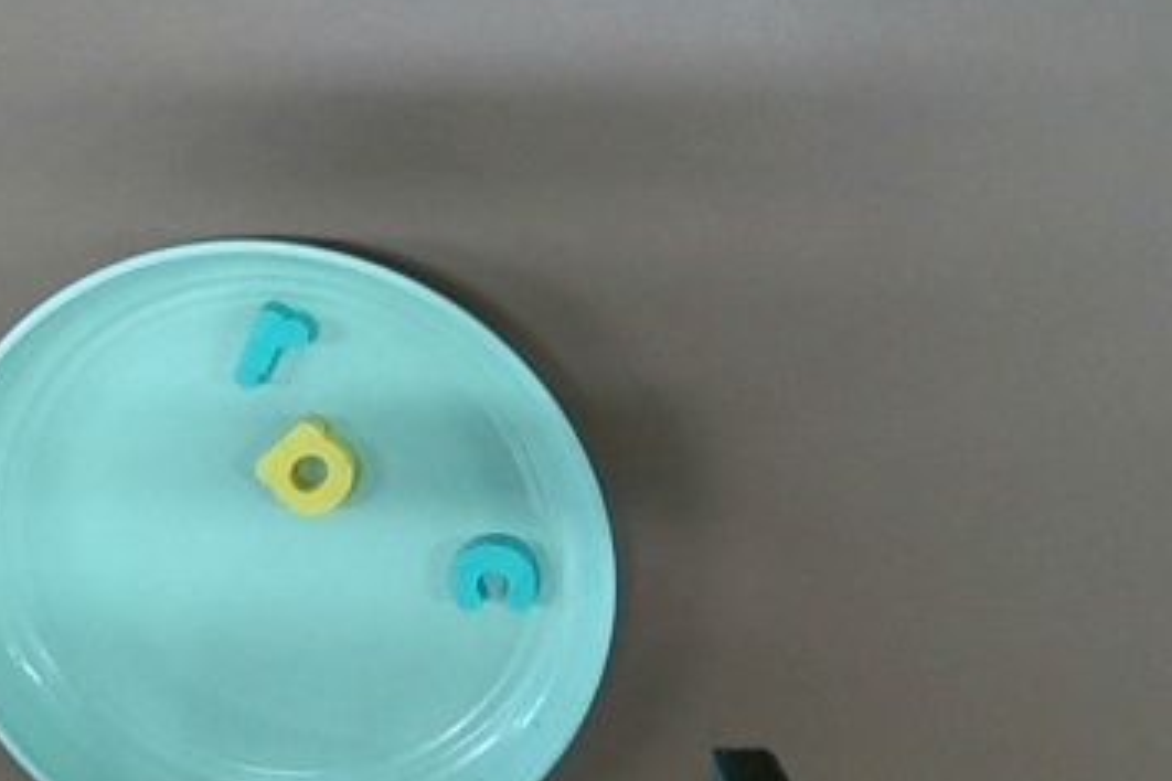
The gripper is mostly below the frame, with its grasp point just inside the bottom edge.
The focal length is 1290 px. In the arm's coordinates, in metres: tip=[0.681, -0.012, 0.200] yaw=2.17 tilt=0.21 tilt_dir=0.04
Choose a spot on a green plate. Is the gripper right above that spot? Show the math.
Green plate: at (57, 676)
Spot straight below the gripper: (455, 335)
Gap right in the picture ≈ -0.124 m
Gap up in the picture ≈ -0.113 m
Picture right, in the arm's axes = (cos(yaw), sin(yaw)) = (cos(2.17), sin(2.17)) = (-0.564, 0.826)
Picture up, in the arm's axes = (-sin(yaw), cos(yaw)) = (-0.826, -0.564)
Move = gap right × picture right + gap up × picture up = -0.124 × (-0.564, 0.826) + (-0.113) × (-0.826, -0.564) = (0.163, -0.039) m
New position = tip + move = (0.681, -0.012) + (0.163, -0.039) = (0.844, -0.051) m
Length of the move = √(0.163² + (-0.039)²) = 0.168 m
Lined up (within 0.02 m)? 0.168 ≥ 0.02, so no
